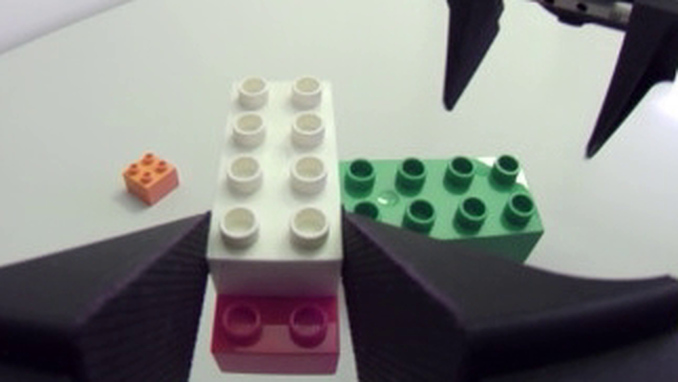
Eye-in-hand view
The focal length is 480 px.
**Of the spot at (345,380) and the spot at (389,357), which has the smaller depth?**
the spot at (389,357)

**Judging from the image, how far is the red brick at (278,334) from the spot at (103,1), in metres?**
approximately 0.712 m

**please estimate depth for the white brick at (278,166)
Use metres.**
approximately 0.123 m

